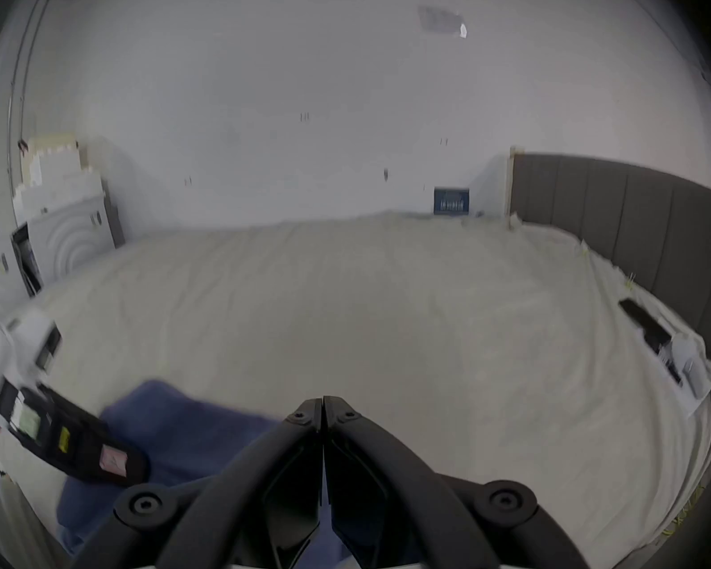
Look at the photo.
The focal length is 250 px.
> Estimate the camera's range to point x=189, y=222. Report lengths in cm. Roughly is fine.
115 centimeters
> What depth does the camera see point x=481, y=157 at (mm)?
1022 millimeters
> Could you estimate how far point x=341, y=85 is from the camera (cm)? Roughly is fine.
89 centimeters
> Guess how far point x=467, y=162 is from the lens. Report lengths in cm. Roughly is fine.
104 centimeters
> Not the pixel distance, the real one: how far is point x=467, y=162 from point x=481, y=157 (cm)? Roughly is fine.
8 centimeters
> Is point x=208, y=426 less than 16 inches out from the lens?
yes
